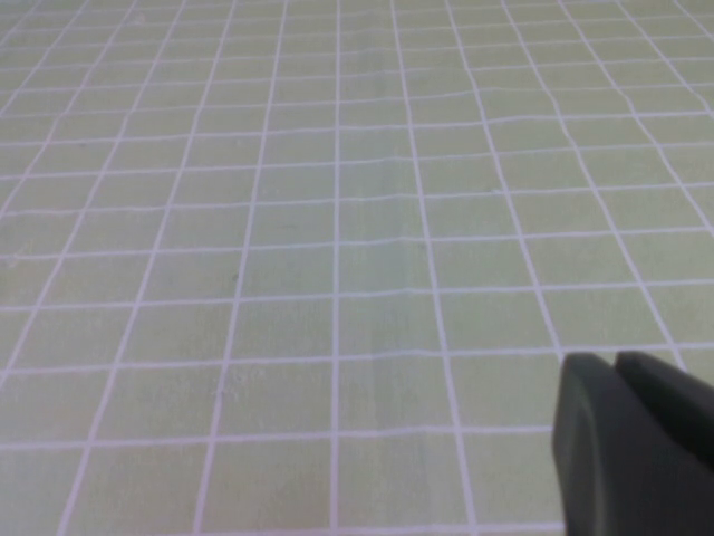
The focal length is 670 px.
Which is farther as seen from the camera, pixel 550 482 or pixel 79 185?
pixel 79 185

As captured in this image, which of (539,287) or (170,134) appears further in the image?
(170,134)

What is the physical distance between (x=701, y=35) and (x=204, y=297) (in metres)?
0.46

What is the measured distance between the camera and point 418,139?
1.464ft

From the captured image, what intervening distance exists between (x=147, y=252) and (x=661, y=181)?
294 mm

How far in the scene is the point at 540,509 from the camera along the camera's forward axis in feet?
0.79

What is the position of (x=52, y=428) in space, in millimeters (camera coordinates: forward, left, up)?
(277, 123, -59)

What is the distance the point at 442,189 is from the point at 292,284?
11.6 centimetres

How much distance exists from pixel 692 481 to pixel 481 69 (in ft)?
1.58

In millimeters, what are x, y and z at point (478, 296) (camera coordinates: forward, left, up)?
(328, -60, -7)

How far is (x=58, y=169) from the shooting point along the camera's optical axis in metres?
0.44

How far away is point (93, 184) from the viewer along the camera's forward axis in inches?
16.72

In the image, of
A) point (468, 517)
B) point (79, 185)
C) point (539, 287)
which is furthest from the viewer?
point (79, 185)

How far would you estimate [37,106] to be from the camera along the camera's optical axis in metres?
0.51

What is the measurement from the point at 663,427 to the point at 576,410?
16 mm

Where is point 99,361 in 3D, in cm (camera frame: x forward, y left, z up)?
(30.5, 11.4, -3.5)

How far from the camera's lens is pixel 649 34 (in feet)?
1.82

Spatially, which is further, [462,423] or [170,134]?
[170,134]

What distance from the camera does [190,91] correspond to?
1.711 feet

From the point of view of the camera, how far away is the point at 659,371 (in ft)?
0.35

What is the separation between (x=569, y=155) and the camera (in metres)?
0.42

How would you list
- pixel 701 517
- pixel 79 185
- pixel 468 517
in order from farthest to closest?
pixel 79 185 → pixel 468 517 → pixel 701 517

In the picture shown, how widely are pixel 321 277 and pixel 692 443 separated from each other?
0.853 ft
